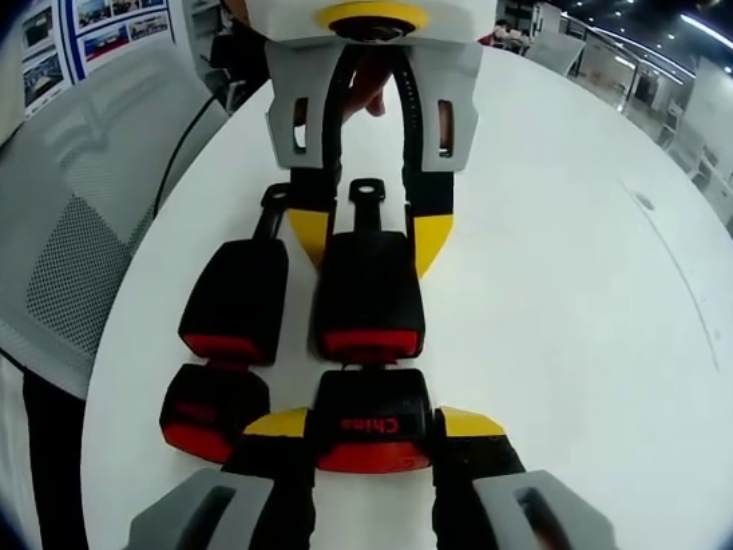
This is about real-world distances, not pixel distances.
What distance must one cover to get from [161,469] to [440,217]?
20.7 centimetres

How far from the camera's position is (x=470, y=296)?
6.72 inches

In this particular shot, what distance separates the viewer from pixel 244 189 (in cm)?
24.6

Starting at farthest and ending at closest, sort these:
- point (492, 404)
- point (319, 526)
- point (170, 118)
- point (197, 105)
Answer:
point (197, 105), point (170, 118), point (492, 404), point (319, 526)

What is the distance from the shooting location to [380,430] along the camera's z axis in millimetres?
98

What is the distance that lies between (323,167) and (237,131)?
1.023 feet

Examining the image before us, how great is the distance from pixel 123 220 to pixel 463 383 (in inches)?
13.03

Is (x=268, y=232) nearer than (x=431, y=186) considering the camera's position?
No

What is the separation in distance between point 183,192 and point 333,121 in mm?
229

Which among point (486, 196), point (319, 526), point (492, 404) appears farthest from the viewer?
point (486, 196)

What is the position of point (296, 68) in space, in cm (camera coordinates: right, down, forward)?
(-2.8, -8.5, 9.1)

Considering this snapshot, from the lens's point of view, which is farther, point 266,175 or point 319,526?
point 266,175

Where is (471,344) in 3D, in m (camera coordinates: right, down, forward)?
(0.060, 0.039, 0.150)

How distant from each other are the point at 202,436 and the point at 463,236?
207 mm

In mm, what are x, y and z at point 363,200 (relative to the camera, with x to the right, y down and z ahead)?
(-2, -55, 205)

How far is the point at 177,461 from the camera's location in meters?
0.10

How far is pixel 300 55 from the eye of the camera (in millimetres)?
86

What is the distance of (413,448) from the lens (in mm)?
95

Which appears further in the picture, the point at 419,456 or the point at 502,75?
the point at 502,75

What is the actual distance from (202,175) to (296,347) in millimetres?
244

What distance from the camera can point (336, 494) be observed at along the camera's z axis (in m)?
0.10

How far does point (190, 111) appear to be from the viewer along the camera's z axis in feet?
1.01

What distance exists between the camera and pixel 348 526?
9.1 centimetres
